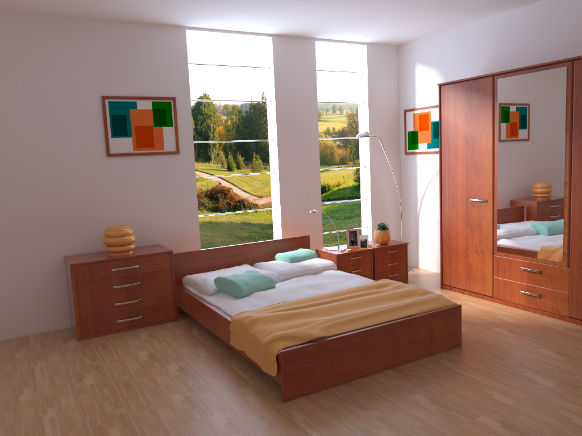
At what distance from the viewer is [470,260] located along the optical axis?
466 centimetres

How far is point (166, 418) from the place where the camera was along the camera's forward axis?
8.89ft

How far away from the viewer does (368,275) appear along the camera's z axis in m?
5.02

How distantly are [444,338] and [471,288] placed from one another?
55.8 inches

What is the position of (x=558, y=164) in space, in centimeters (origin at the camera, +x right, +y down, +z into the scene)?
(204, -40, 383)

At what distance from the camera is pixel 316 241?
5.51 metres

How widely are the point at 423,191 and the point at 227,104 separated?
9.92 ft

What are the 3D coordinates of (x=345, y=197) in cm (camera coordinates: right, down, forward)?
(83, -31, 770)

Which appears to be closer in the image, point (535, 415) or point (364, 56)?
point (535, 415)

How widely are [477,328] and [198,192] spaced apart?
431cm

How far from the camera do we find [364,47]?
5.67m

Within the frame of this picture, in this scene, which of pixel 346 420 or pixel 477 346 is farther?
pixel 477 346

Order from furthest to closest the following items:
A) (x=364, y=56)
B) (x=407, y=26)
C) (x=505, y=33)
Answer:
(x=364, y=56) > (x=407, y=26) > (x=505, y=33)

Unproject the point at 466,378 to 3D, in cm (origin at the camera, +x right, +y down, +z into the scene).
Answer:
(105, 96, 302)

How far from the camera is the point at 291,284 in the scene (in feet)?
13.8

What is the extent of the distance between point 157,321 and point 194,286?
1.44 feet

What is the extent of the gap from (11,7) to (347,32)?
118 inches

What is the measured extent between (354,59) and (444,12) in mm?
3017

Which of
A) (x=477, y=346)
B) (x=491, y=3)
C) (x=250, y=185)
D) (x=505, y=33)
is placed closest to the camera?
(x=477, y=346)

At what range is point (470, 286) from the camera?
4694 mm

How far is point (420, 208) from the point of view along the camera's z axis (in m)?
5.80

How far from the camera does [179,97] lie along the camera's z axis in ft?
15.2

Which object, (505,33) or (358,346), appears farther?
(505,33)
